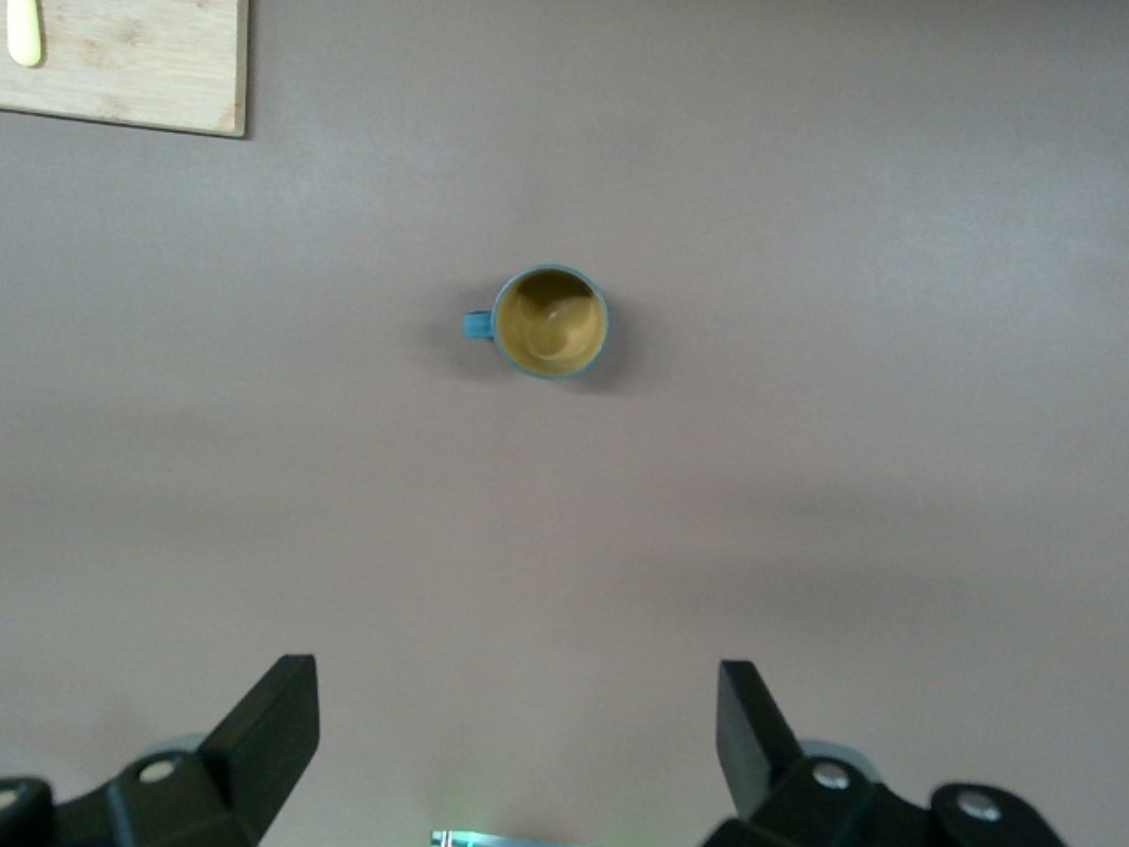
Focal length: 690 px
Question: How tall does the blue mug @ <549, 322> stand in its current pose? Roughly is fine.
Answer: Approximately 0.09 m.

